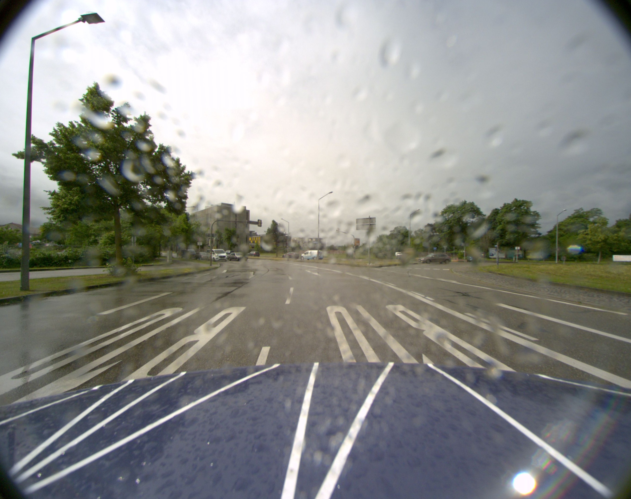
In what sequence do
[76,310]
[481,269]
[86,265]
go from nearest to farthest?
1. [76,310]
2. [481,269]
3. [86,265]

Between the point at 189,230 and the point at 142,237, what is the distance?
1055 centimetres

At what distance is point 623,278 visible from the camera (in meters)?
11.2

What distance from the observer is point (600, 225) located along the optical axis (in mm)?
41008

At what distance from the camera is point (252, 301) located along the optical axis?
295 inches

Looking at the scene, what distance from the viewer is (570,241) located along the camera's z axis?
5410 cm

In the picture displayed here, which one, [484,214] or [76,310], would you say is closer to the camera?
[76,310]

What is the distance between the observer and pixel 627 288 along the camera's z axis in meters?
8.78

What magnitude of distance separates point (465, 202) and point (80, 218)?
297ft

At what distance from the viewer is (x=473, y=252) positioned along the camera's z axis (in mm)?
64020

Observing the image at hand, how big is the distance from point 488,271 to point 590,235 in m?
47.2

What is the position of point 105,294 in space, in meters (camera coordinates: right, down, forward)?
(-8.47, 1.69, 8.87)

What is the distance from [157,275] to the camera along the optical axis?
1457cm

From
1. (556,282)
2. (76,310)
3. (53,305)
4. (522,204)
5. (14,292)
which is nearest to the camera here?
(76,310)

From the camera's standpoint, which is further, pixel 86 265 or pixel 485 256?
pixel 485 256

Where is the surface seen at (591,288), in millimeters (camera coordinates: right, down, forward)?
(10544, 1397, 8494)

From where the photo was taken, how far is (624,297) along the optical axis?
6.91 meters

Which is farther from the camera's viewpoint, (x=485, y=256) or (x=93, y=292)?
(x=485, y=256)

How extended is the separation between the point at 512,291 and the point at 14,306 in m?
17.4

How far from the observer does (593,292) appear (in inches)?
304

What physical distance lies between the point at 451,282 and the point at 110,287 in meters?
16.5

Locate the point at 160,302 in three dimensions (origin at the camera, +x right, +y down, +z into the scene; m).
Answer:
(-5.22, 1.67, 7.39)

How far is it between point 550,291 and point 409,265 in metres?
19.1
